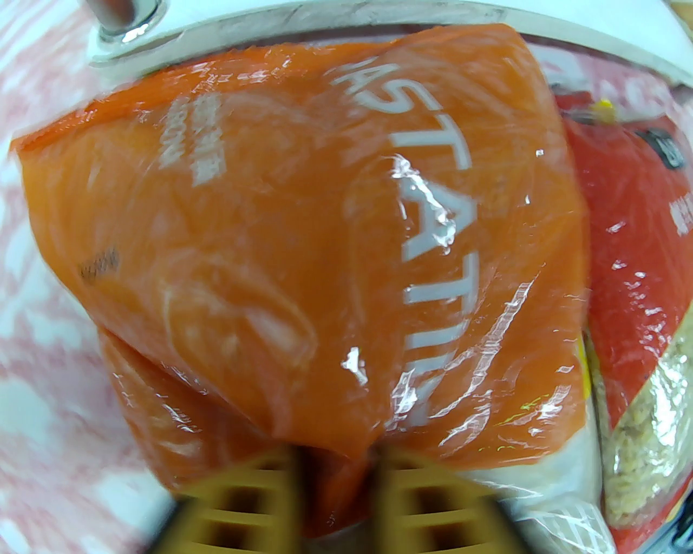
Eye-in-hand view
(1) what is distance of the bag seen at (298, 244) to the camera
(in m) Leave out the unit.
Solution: 0.077
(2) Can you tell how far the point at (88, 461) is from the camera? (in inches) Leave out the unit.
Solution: 5.3
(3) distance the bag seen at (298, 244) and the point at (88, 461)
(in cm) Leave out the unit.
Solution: 16.9
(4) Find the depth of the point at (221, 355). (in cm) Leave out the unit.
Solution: 8.1
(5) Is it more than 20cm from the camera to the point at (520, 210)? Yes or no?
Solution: No
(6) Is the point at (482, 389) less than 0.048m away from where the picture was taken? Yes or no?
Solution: No
